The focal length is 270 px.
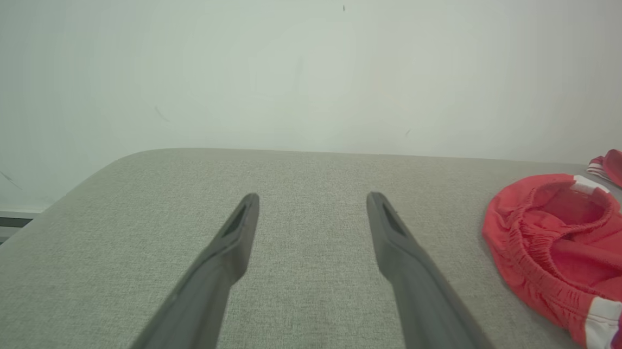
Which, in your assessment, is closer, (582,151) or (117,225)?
(117,225)

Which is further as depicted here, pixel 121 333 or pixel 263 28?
pixel 263 28

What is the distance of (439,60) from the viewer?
578 millimetres

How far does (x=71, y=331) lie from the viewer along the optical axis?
175 mm

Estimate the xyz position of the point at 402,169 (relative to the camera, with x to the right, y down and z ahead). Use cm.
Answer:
(14.6, -0.7, 41.9)

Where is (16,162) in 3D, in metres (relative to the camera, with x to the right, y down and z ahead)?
(-0.764, -0.033, 0.642)

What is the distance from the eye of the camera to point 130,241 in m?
0.256

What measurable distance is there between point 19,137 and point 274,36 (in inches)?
26.61

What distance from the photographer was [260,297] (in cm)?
20.9

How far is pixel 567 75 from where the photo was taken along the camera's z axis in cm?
59.6

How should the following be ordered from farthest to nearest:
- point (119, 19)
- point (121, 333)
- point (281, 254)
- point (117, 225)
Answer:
point (119, 19) > point (117, 225) > point (281, 254) > point (121, 333)

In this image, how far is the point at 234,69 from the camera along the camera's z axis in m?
0.571

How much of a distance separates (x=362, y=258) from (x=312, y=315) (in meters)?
0.074

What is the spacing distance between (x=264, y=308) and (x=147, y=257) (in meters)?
0.126

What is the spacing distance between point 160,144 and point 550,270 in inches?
28.31

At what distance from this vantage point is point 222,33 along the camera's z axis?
542 millimetres

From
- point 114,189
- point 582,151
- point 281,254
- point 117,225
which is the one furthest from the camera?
point 582,151

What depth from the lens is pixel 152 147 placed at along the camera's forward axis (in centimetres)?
63.5

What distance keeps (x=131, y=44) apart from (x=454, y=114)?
723 millimetres

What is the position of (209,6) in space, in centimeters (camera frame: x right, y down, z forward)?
(-19.7, -32.5, 52.2)

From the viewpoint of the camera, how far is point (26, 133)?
2.005 feet

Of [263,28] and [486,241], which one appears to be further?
[263,28]

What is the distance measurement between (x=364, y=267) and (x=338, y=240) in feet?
0.128
